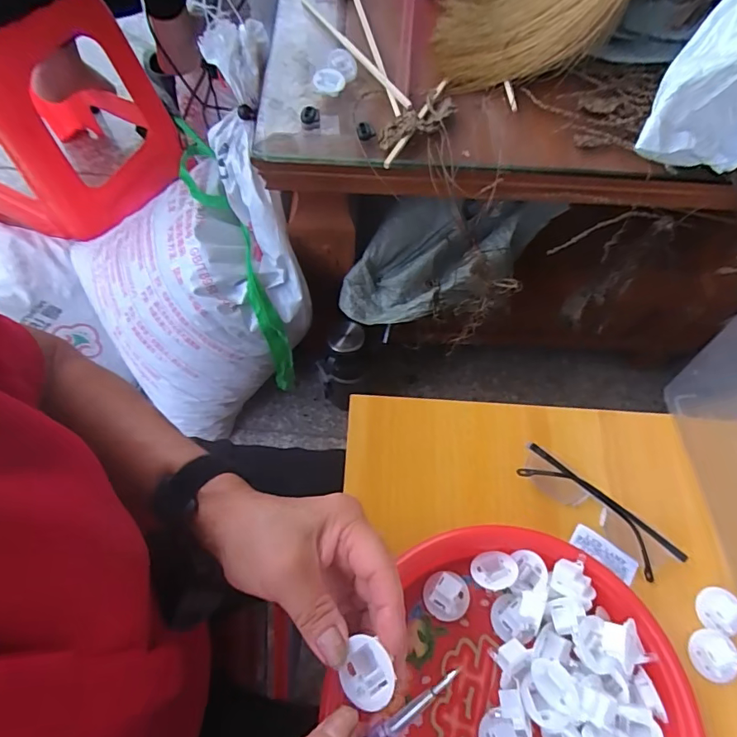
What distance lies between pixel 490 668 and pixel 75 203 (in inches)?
38.78

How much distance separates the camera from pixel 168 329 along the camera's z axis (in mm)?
703

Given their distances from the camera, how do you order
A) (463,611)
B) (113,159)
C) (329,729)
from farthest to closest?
(113,159) → (463,611) → (329,729)

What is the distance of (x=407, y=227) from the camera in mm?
657

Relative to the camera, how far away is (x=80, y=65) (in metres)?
0.987

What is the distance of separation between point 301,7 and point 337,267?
12.41 inches

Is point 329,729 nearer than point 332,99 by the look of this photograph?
Yes

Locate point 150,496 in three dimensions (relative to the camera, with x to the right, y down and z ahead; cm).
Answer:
(-13.7, 8.1, 30.2)

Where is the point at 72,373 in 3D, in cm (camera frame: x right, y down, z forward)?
(-20.5, 0.3, 33.2)

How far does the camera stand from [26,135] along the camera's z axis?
817 millimetres

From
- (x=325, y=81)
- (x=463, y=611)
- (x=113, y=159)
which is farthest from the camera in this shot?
(x=113, y=159)

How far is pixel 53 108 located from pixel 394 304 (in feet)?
3.314

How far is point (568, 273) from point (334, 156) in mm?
398

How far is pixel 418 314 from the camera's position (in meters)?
0.641

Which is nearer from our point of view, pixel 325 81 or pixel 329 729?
pixel 329 729

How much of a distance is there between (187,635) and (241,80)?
0.584 m

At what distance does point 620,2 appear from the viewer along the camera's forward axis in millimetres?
479

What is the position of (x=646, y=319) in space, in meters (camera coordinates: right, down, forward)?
(0.461, -0.081, 0.792)

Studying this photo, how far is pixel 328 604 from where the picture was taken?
0.251m

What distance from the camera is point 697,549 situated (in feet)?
1.232

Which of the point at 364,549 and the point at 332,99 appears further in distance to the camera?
the point at 332,99

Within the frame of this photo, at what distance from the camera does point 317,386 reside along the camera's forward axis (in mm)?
937

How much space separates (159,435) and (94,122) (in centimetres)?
121.5
